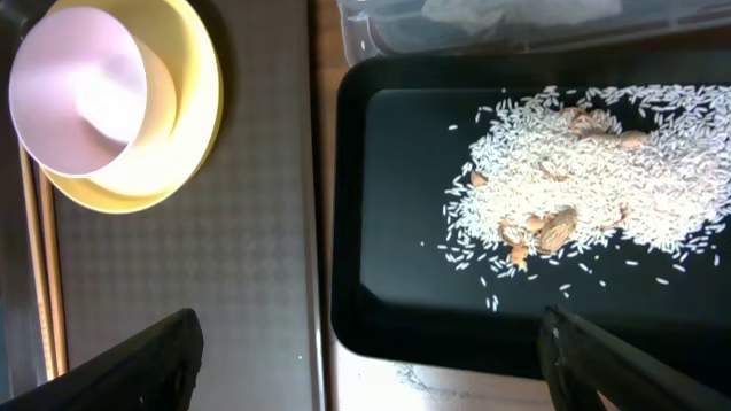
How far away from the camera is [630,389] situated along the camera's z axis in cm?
6.4

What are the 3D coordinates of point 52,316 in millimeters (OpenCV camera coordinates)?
(-284, 100, 332)

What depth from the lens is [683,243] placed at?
22.8cm

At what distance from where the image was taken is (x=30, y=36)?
0.270 meters

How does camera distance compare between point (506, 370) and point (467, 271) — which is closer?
point (506, 370)

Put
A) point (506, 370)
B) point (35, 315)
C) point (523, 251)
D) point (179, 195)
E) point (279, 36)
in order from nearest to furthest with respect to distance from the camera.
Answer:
point (506, 370) → point (523, 251) → point (279, 36) → point (179, 195) → point (35, 315)

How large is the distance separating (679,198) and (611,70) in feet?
0.290

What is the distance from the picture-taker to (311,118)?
27.4 cm

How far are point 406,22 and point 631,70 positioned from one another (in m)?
0.141

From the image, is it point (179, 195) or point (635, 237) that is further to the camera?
point (179, 195)

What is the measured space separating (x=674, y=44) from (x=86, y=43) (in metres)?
0.409

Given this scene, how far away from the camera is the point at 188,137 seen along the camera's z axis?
0.962 ft

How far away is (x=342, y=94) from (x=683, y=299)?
24.7 cm

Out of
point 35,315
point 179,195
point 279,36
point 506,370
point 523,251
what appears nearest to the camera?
point 506,370

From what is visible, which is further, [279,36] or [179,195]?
[179,195]

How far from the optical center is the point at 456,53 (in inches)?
9.53

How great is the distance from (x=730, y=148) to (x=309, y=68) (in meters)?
0.271

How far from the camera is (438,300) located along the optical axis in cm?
26.2

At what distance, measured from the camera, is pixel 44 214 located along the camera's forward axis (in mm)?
325

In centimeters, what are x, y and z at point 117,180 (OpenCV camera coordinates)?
(-20.7, -2.1, 30.6)

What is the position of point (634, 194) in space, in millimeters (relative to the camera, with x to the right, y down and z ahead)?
(167, -7, 231)

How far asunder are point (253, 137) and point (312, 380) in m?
0.192

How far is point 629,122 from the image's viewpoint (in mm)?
230
